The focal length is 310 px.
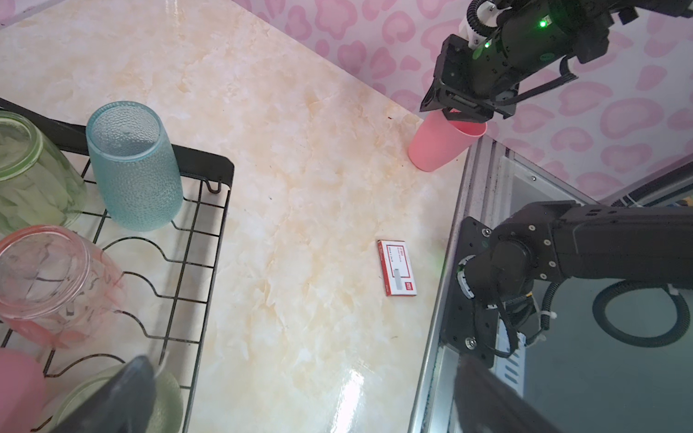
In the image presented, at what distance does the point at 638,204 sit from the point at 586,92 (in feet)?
0.760

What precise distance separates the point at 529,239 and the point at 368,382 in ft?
0.741

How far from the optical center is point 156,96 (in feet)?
1.339

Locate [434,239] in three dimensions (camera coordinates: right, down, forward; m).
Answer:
(0.129, 0.031, 0.496)

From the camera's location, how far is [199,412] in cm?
28.7

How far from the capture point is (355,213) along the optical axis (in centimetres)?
45.8

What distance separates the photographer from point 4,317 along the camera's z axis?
0.577 feet

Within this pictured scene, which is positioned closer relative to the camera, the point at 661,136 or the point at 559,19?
the point at 559,19

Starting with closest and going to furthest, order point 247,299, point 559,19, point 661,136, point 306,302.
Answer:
point 559,19, point 247,299, point 306,302, point 661,136

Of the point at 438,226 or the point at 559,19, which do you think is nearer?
the point at 559,19

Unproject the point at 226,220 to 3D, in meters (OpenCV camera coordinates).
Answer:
(-0.142, 0.004, 0.347)

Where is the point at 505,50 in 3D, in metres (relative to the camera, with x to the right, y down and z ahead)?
(0.153, -0.154, 0.319)

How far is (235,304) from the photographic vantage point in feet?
1.112

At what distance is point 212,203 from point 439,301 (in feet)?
1.055

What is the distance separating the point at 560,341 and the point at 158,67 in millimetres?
700

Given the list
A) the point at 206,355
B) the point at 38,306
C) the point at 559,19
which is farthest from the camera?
the point at 206,355

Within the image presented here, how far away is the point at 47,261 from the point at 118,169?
0.078 m

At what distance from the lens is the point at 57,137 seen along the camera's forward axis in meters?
0.285

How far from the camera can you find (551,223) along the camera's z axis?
1.110 feet

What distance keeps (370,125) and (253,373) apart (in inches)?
16.04

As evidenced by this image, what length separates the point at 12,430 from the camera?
0.640 ft

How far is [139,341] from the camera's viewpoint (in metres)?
0.272
